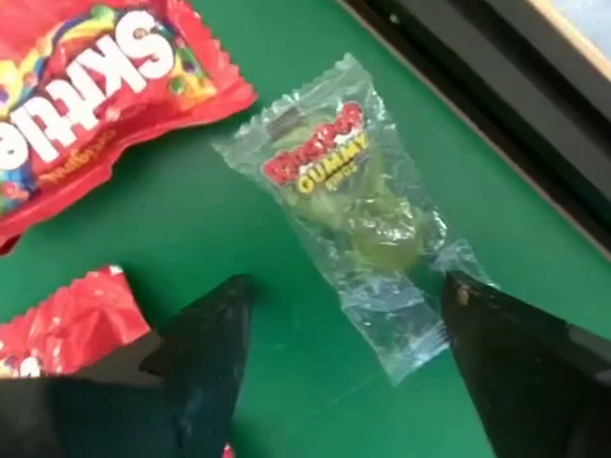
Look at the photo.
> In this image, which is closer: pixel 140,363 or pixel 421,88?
pixel 140,363
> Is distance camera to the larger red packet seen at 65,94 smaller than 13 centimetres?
yes
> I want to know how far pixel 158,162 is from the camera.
about 10.8 centimetres
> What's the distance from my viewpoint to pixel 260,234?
about 11.1 centimetres
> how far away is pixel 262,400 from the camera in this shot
about 11.4 centimetres
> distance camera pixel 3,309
about 11.2 centimetres
